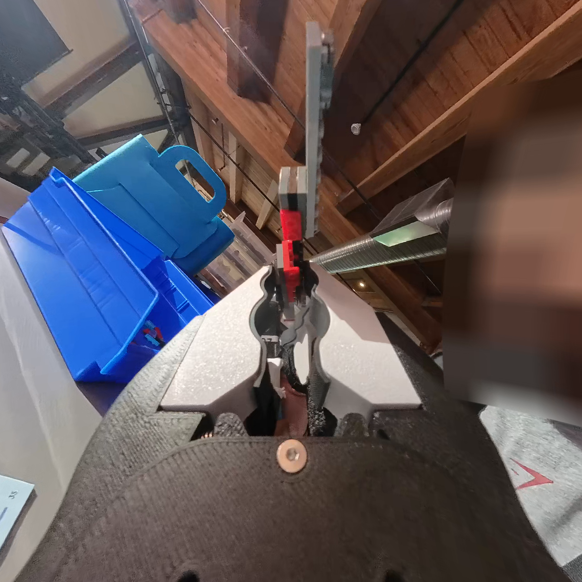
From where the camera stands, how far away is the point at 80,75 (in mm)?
3664

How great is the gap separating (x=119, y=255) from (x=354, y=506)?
27.6cm

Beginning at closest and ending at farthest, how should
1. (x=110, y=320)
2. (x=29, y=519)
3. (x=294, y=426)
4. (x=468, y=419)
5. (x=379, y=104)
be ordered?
(x=468, y=419) → (x=29, y=519) → (x=110, y=320) → (x=294, y=426) → (x=379, y=104)

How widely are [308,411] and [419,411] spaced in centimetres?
17.2

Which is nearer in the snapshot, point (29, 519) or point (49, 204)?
point (29, 519)

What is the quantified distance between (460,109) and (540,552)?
265.1cm

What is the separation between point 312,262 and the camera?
128 millimetres

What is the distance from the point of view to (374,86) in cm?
251.2

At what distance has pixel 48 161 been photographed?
337.0 cm

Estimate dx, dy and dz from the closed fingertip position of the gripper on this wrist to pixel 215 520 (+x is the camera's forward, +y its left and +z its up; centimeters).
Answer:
(-11.0, 1.3, -5.6)

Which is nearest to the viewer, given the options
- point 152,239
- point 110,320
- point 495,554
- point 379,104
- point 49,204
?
point 495,554

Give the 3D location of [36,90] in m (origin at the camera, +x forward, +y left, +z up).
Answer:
(3.362, 3.504, 2.761)

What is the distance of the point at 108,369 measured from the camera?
0.662ft

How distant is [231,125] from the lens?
12.451ft

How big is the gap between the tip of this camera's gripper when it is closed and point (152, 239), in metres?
0.554

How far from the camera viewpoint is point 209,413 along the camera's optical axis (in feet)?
0.206

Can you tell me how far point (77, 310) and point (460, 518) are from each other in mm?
301

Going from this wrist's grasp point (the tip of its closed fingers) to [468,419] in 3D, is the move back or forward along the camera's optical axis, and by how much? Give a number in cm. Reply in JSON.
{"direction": "back", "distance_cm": 9.2}

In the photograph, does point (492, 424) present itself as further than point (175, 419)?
Yes

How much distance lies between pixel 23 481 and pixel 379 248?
3.079m

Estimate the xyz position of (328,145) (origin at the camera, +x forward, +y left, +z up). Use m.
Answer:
(3.548, -0.544, 2.117)

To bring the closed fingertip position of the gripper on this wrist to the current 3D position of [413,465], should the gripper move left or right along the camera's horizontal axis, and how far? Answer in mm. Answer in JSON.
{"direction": "right", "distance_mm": 24}

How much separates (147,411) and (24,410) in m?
0.173

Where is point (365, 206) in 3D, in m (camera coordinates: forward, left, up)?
(4.027, -1.232, 1.387)

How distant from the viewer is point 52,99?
3.603 meters

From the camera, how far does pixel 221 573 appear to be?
3.7 centimetres

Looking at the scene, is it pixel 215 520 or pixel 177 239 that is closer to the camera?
pixel 215 520
